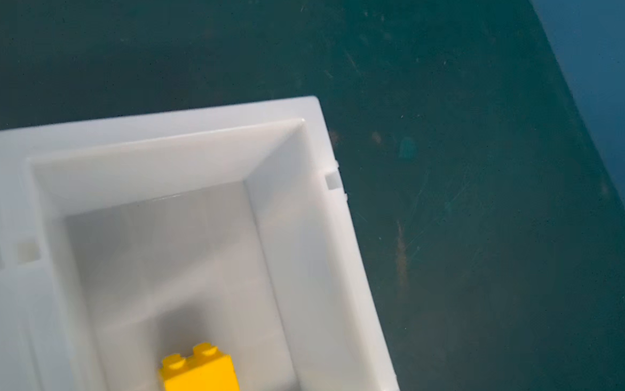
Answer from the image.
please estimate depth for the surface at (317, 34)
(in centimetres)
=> 25.7
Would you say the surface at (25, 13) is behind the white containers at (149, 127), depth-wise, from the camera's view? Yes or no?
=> Yes.
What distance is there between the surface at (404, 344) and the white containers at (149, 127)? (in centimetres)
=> 20.7
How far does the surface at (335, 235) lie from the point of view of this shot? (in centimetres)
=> 15.4
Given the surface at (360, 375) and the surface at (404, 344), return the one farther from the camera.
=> surface at (404, 344)
